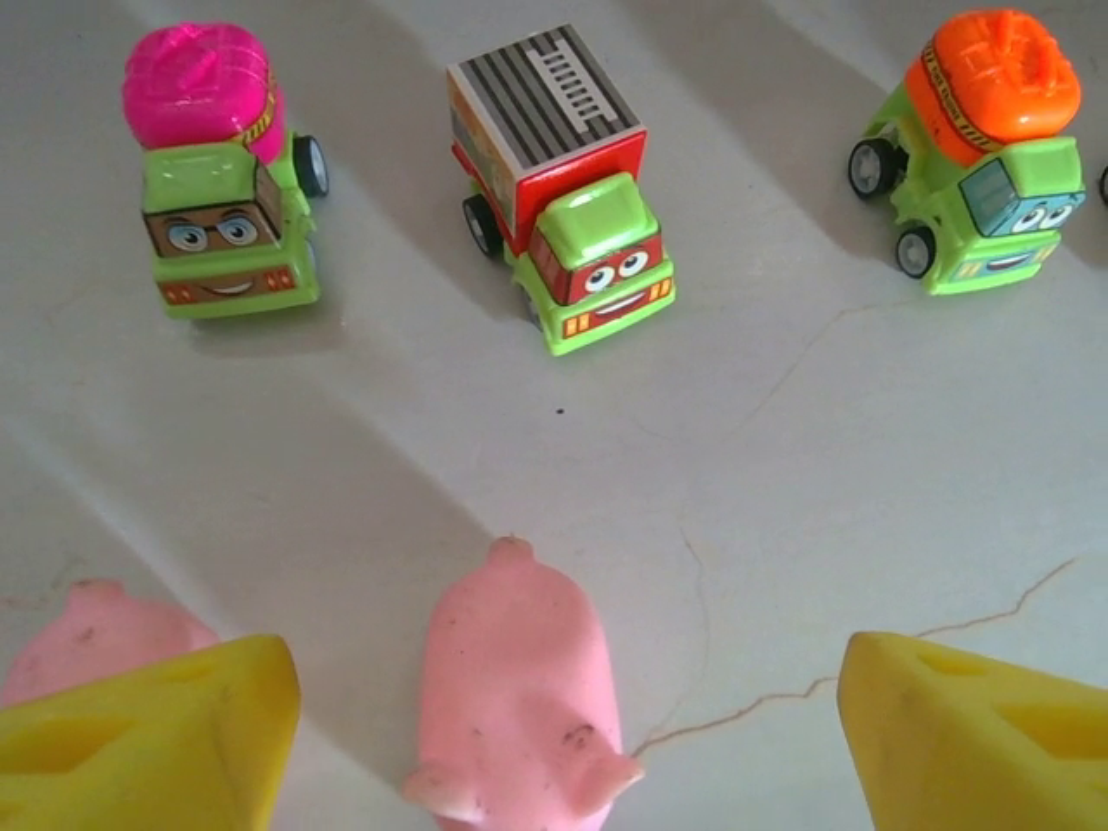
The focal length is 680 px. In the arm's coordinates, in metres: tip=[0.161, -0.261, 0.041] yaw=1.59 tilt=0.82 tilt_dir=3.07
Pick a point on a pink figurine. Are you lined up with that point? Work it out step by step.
Pink figurine: at (515, 695)
Spot straight below the gripper: (562, 668)
Offset right in the picture: about -0.006 m
Offset up in the picture: about -0.003 m
Picture right, in the arm's axes = (cos(yaw), sin(yaw)) = (cos(1.59), sin(1.59)) = (-0.019, 1.000)
Picture up, in the arm's axes = (-sin(yaw), cos(yaw)) = (-1.000, -0.019)
Move = offset right * picture right + offset up * picture up = -0.006 * (-0.019, 1.000) + (-0.003) * (-1.000, -0.019) = (0.003, -0.006) m
New position = tip + move = (0.161, -0.261) + (0.003, -0.006) = (0.164, -0.267) m
Distance to move = sqrt(0.003^2 + (-0.006)^2) = 0.007 m
Lined up (within 0.02 m)? 0.007 < 0.02, so yes
